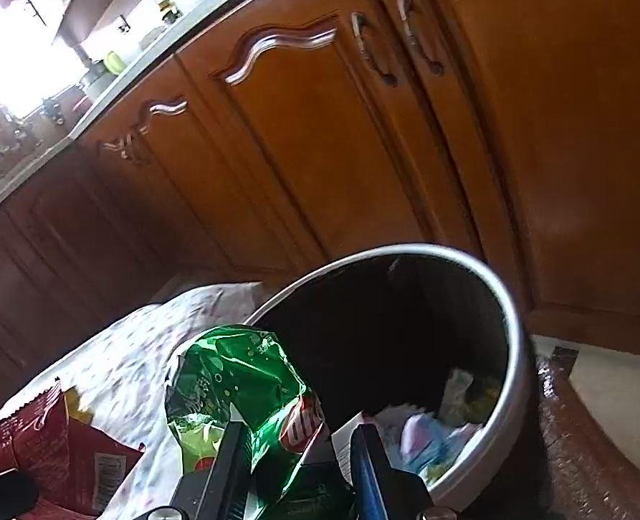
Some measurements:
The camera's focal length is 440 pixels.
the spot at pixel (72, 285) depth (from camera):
5 ft
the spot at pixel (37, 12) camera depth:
5 ft
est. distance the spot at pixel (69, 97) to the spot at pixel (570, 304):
7 ft
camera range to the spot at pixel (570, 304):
2 ft
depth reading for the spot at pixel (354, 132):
2 ft
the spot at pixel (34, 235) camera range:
4 ft
